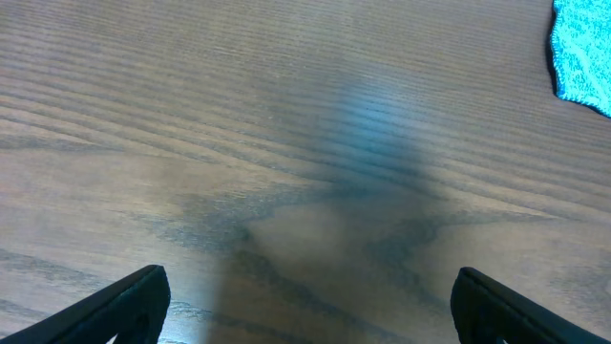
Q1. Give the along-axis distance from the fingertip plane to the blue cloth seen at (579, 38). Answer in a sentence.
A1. Looking down the gripper's axis, the fingertips are behind the blue cloth seen at (579, 38) by 178 millimeters.

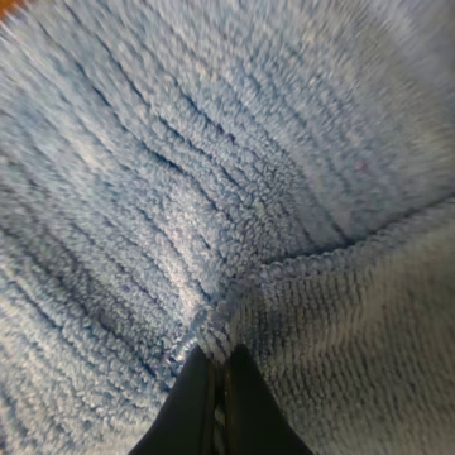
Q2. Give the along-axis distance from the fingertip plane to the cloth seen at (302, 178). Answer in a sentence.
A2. Looking down the gripper's axis, the fingertips are behind the cloth seen at (302, 178) by 28 millimeters.

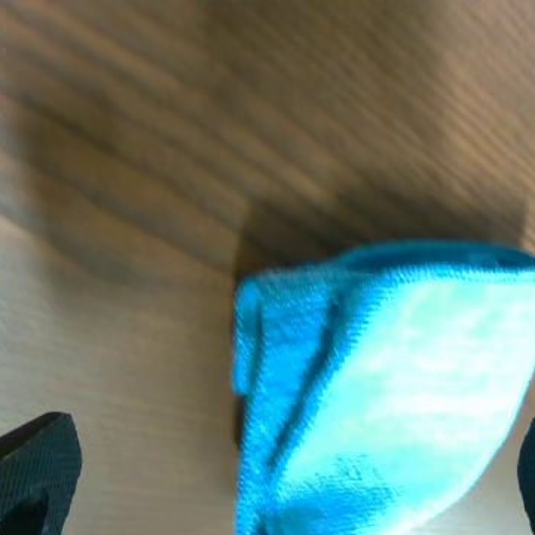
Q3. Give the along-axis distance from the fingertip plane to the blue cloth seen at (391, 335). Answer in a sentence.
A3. Looking down the gripper's axis, the fingertips are behind the blue cloth seen at (391, 335) by 69 millimeters.

